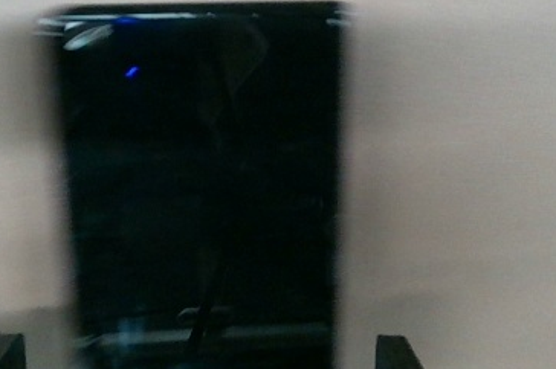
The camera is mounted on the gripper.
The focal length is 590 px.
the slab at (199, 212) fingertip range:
4.5 centimetres.
